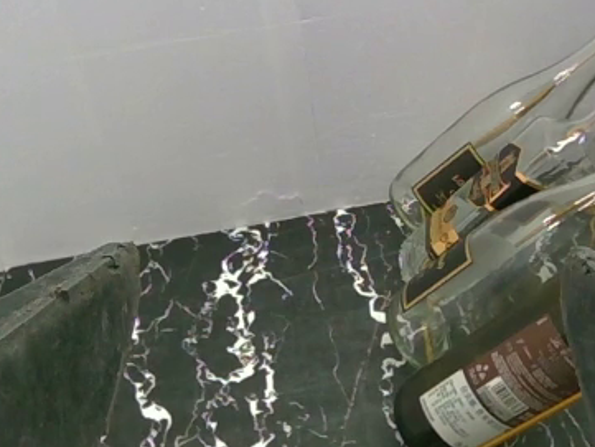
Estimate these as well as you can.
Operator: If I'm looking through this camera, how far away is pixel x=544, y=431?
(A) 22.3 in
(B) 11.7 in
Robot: (A) 22.3 in
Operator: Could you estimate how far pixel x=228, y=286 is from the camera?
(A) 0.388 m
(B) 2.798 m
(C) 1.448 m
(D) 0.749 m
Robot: (D) 0.749 m
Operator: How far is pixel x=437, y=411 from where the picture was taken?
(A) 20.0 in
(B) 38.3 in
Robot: (A) 20.0 in
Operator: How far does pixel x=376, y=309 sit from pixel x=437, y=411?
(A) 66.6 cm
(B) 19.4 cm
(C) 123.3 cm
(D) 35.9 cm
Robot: (B) 19.4 cm
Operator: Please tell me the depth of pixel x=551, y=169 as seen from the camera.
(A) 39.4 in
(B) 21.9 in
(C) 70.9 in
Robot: (B) 21.9 in
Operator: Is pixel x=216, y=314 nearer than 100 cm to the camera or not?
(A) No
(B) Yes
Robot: (B) Yes
